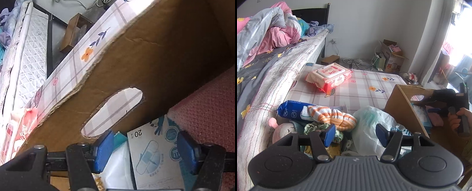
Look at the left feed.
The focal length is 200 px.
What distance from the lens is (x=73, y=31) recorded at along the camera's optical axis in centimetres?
129.8

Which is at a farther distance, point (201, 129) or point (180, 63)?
point (180, 63)

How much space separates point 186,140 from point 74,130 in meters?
0.12

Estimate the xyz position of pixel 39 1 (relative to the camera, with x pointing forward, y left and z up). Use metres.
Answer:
(1.533, 0.723, 0.815)

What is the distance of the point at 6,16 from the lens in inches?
52.39

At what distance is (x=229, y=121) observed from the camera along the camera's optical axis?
129 mm

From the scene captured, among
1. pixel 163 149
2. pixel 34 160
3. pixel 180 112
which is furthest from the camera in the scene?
pixel 163 149

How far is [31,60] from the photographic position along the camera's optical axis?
3.456 feet

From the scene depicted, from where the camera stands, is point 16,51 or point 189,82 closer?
point 189,82

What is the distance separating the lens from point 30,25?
1239 millimetres

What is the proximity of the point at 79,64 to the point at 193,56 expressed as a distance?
27.9 cm

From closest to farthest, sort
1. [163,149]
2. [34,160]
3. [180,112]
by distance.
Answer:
1. [34,160]
2. [180,112]
3. [163,149]

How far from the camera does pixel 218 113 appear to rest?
0.447ft

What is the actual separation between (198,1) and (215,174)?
116 millimetres

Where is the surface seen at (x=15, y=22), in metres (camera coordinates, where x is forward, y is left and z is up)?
(1.172, 0.719, 0.486)

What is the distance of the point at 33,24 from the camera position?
1.30 meters

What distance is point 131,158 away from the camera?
207 mm

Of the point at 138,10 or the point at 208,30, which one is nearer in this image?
the point at 208,30

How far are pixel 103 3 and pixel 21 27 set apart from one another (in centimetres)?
70.7

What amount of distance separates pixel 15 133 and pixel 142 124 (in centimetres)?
34.5

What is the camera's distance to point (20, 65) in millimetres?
946

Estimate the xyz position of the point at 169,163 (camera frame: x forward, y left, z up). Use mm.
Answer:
(170, -46, -62)

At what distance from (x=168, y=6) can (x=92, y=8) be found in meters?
1.67
